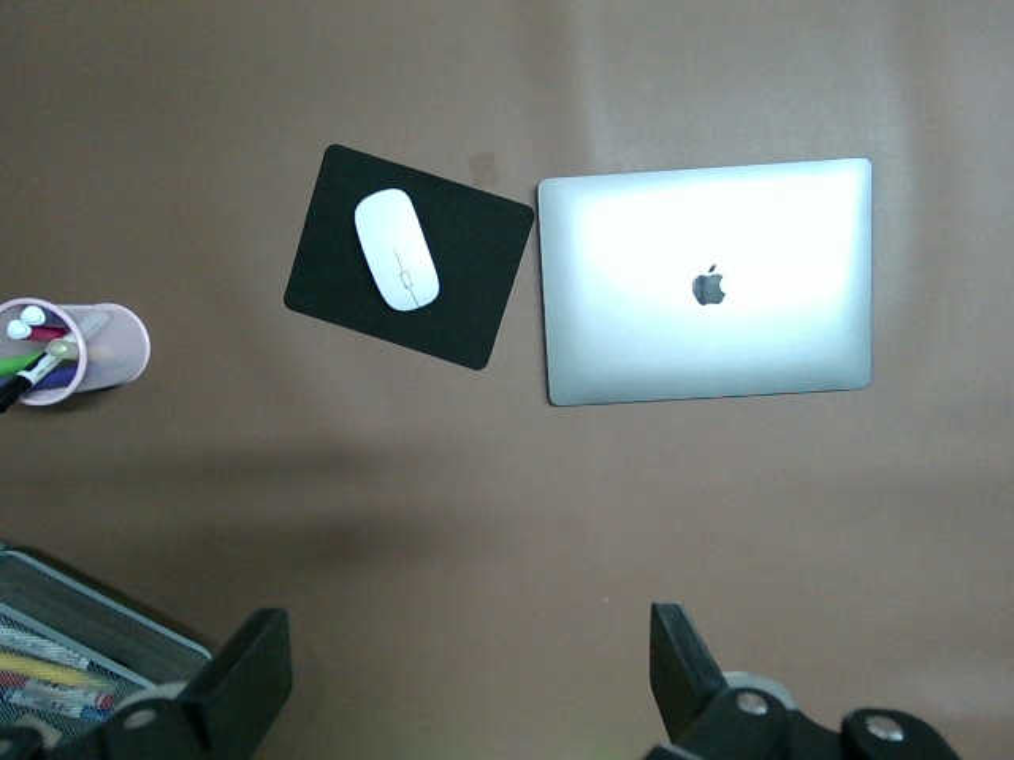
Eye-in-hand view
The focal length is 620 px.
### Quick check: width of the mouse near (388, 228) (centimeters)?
6 cm.

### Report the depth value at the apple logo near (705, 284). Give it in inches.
22 in.

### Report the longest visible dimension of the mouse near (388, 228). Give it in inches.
4 in.

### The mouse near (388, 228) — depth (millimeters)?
562 mm.

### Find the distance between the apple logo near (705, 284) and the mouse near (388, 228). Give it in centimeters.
30 cm.

